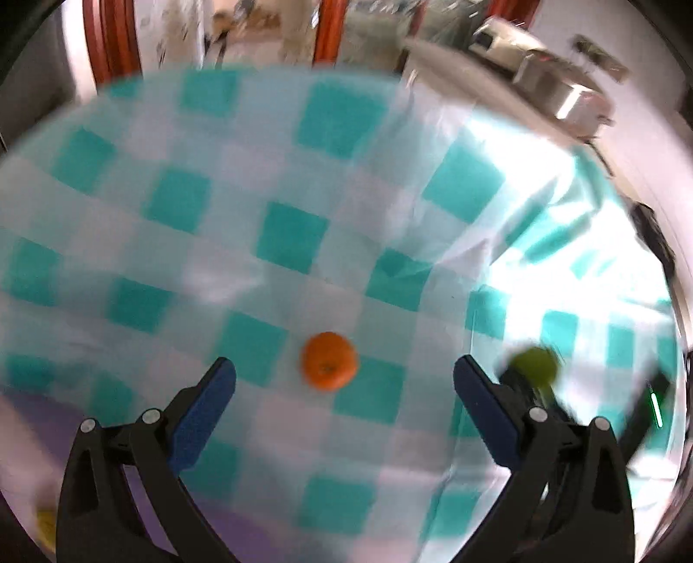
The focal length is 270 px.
Distance of pixel <228, 89> from the lens? Tell me briefly. Estimated at 15.0 cm.
is there a teal-and-white checked tablecloth here
True or false? True.
Say the depth of the orange fruit. Tell me briefly. I'd estimate 19.4 cm.
How far apart are pixel <344, 182> and pixel <216, 310> in real space, point to point? Tell me briefly. My estimate is 15.6 cm.
